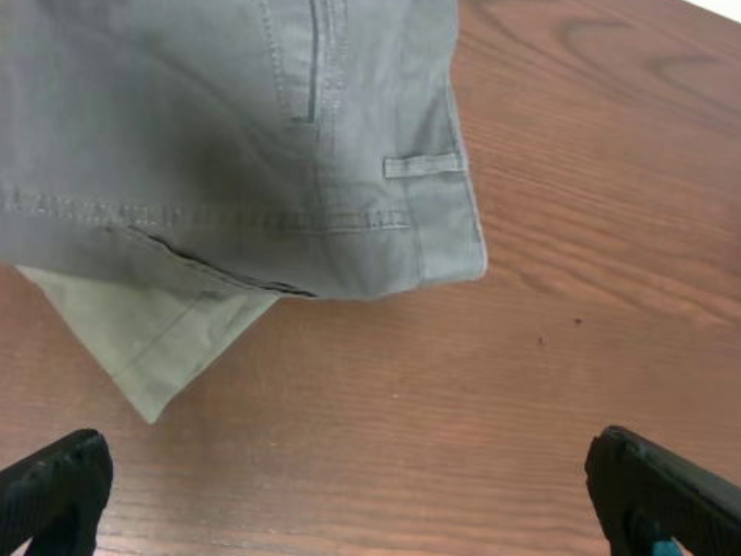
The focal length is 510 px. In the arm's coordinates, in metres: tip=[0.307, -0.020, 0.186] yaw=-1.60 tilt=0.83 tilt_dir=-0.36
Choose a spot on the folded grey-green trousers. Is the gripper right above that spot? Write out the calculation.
Folded grey-green trousers: pixel (207, 133)
Spot straight below the gripper: (226, 444)
Gap right in the picture ~ -0.028 m
Gap up in the picture ~ 0.118 m
Picture right, in the arm's axes = (cos(yaw), sin(yaw)) = (cos(-1.60), sin(-1.60)) = (-0.029, -1.000)
Picture up, in the arm's axes = (-sin(yaw), cos(yaw)) = (1.000, -0.029)
Move = gap right * picture right + gap up * picture up = -0.028 * (-0.029, -1.000) + 0.118 * (1.000, -0.029) = (0.119, 0.025) m
Goal = tip + move = (0.307, -0.020) + (0.119, 0.025) = (0.426, 0.005) m
Distance to move = sqrt(0.119**2 + 0.025**2) = 0.122 m
Lined up (within 0.02 m)? 0.122 >= 0.02, so no
